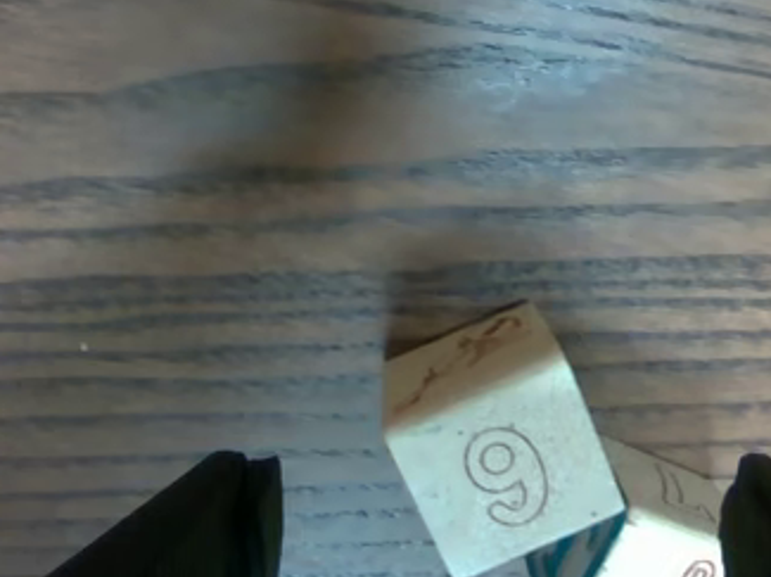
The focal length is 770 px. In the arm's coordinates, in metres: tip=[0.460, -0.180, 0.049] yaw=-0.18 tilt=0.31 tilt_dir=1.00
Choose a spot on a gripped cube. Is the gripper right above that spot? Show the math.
Gripped cube: pixel (489, 435)
Going straight down, the gripper lands at: (450, 423)
Offset right in the picture ≈ 0.006 m
Offset up in the picture ≈ -0.002 m
Picture right, in the arm's axes = (cos(yaw), sin(yaw)) = (cos(-0.18), sin(-0.18)) = (0.984, -0.179)
Picture up, in the arm's axes = (-sin(yaw), cos(yaw)) = (0.179, 0.984)
Move = offset right × picture right + offset up × picture up = 0.006 × (0.984, -0.179) + (-0.002) × (0.179, 0.984) = (0.006, -0.003) m
Target = tip + move = (0.460, -0.180) + (0.006, -0.003) = (0.466, -0.183) m
Length of the move = √(0.006² + (-0.003)²) = 0.007 m
Lined up (within 0.02 m)? 0.007 < 0.02, so yes
